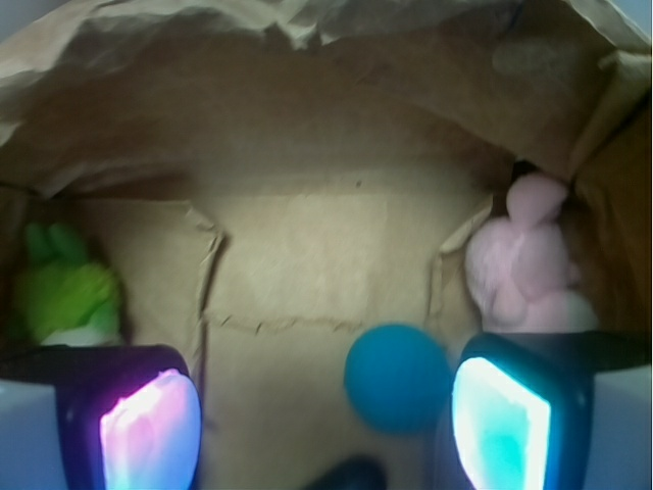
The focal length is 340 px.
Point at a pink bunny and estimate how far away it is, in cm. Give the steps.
Position in the image: (522, 273)
Endpoints: (466, 273), (566, 250)
Size in the image = sqrt((566 - 466)^2 + (273 - 250)^2) = 103 px
Physical size: about 3.8 cm
Depth = focal length * physical size / size in the image = 340 * 3.8 / 103 = 12.5 cm
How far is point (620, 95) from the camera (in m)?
0.068
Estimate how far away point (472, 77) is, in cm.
9.5
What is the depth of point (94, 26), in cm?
7.6
